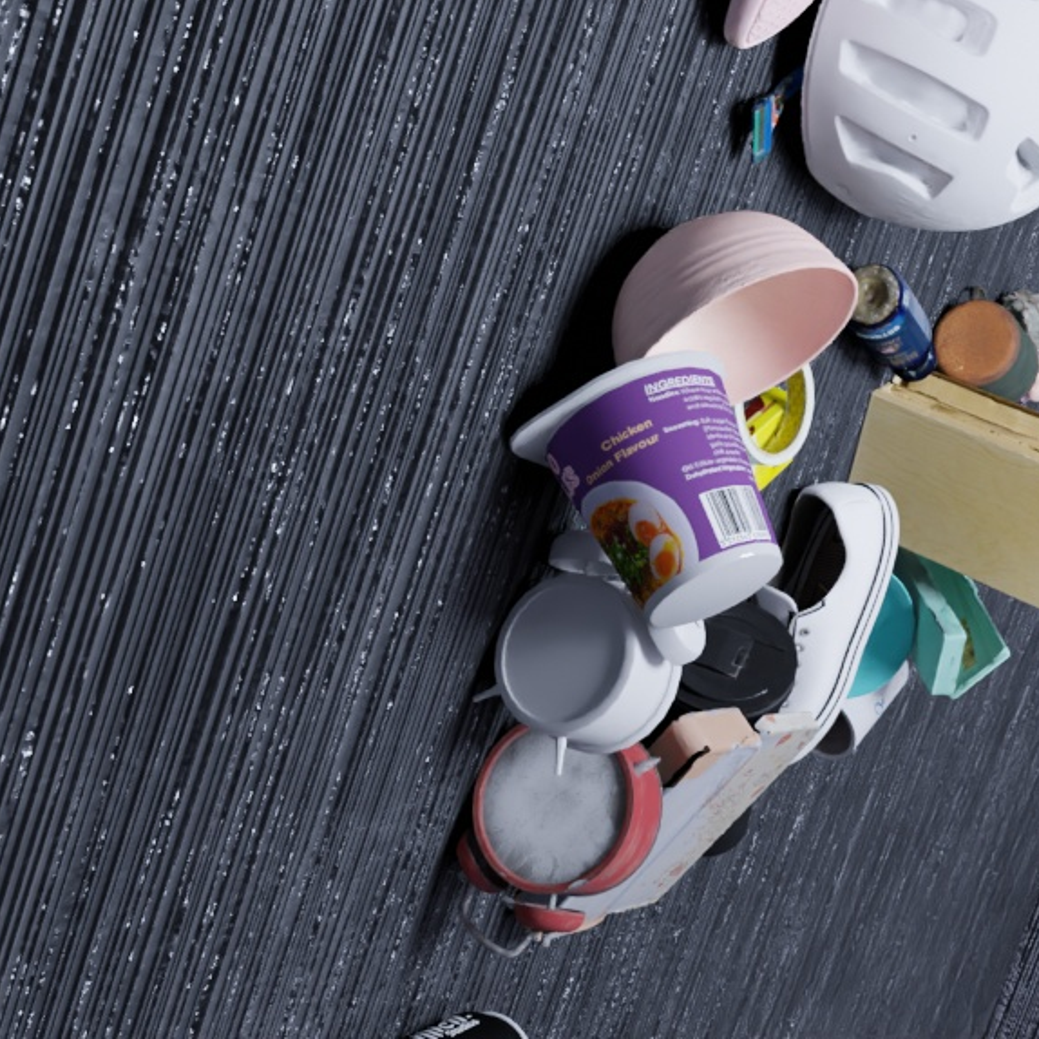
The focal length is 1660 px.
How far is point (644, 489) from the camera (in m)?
0.878
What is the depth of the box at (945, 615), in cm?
148.1
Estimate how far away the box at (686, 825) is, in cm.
116.6
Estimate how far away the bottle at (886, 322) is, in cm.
131.3
